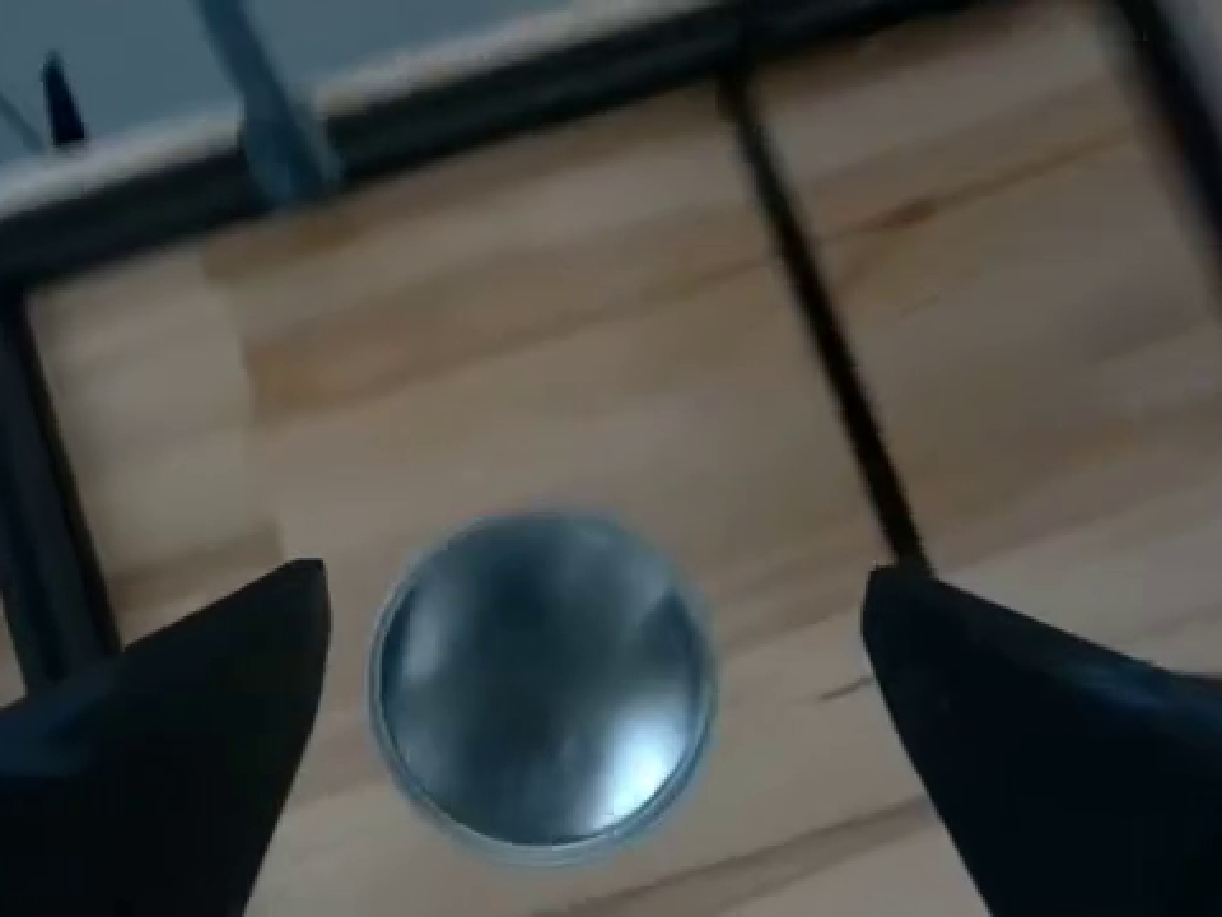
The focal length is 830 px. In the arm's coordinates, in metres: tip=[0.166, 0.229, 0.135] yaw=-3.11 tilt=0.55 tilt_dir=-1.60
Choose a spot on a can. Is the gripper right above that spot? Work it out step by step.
Can: pixel (538, 668)
Spot straight below the gripper: (582, 617)
Error right in the image ~ -0.008 m
Error up in the image ~ -0.009 m
Image right, in the arm's axes = (cos(yaw), sin(yaw)) = (cos(-3.11), sin(-3.11)) = (-1.000, -0.032)
Image up, in the arm's axes = (-sin(yaw), cos(yaw)) = (0.032, -1.000)
Move = error right * image right + error up * image up = -0.008 * (-1.000, -0.032) + (-0.009) * (0.032, -1.000) = (0.008, 0.009) m
Target = tip + move = (0.166, 0.229) + (0.008, 0.009) = (0.174, 0.238) m
Distance to move = sqrt(0.008**2 + 0.009**2) = 0.012 m
Lined up (within 0.02 m)? 0.012 < 0.02, so yes
